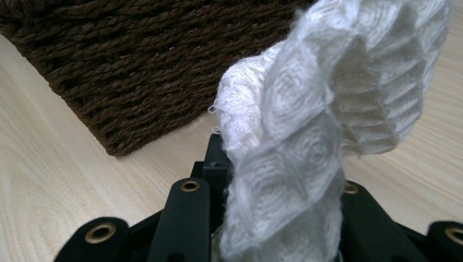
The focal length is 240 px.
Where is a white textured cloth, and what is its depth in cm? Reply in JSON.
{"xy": [320, 98], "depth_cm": 5.5}
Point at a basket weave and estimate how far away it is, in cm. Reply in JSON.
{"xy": [132, 57], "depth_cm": 14.1}
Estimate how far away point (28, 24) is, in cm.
10.6
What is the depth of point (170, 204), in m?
0.07
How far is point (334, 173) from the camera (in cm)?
5.9
